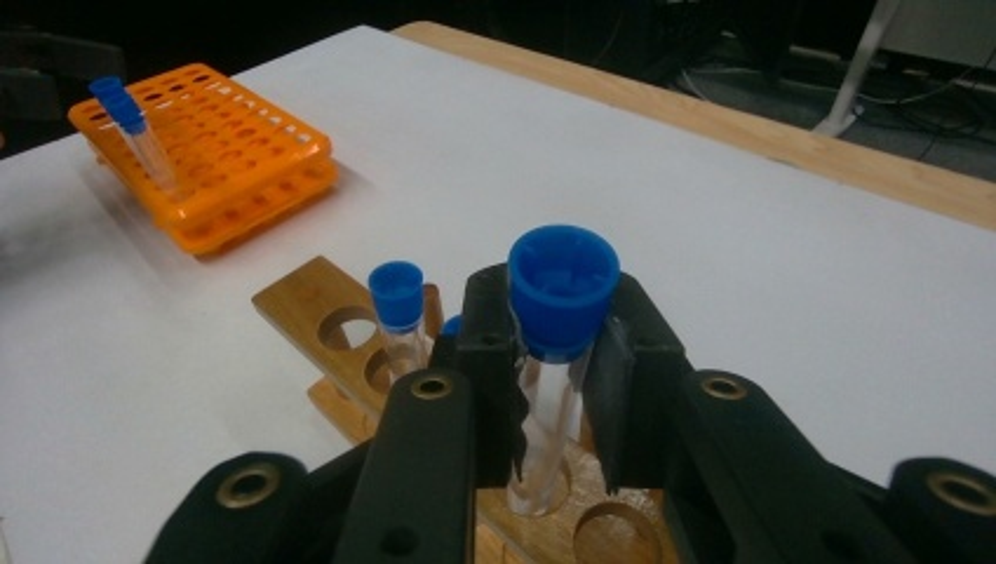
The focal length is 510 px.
Suppose the image were accidentally flipped top-to-bottom. On which side of centre would the blue-capped test tube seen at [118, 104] then be, left or right? Answer in JSON.
Answer:
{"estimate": "left"}
Sliding the blue-capped test tube away from the blue cap seen at [562, 259]? Push it left or right, as the camera sees it? Answer in JSON.
Answer:
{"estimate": "left"}
